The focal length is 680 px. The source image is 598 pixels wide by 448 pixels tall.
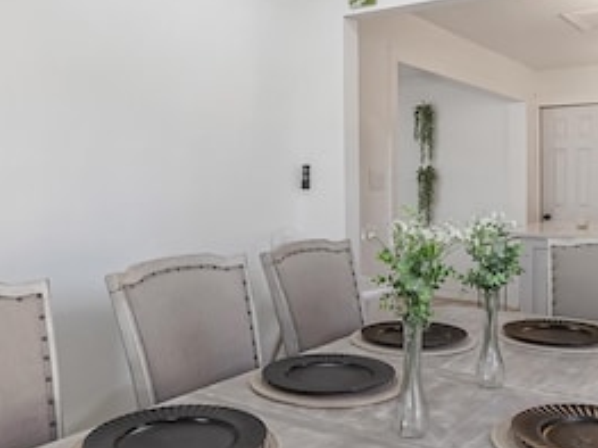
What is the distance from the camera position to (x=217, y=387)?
5.48ft

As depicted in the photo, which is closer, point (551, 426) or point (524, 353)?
point (551, 426)

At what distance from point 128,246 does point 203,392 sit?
3.83 ft

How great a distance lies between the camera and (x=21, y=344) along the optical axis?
1.54m

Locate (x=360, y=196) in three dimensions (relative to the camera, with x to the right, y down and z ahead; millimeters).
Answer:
(359, -169, 3957)

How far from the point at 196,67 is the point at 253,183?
2.09ft

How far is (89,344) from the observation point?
2525 millimetres

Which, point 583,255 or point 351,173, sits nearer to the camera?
point 583,255

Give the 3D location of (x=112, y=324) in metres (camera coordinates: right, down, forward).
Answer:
(-0.71, 0.37, 2.61)

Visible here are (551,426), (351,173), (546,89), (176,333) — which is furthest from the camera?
(546,89)

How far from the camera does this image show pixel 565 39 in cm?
529

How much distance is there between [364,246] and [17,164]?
2304 millimetres

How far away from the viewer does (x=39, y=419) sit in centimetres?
155

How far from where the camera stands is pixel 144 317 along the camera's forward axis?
5.96ft

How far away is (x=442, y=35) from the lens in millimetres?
5015

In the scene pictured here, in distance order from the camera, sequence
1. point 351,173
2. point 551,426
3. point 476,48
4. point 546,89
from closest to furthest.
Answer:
point 551,426
point 351,173
point 476,48
point 546,89

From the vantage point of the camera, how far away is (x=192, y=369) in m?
1.91

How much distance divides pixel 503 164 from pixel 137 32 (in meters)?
4.88

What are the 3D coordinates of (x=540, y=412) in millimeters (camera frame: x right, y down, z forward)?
(488, 377, 1397)

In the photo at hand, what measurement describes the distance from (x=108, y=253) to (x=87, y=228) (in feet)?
0.44

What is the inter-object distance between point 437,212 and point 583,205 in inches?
56.7

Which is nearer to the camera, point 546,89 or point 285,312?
point 285,312

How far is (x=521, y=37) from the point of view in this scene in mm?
5193
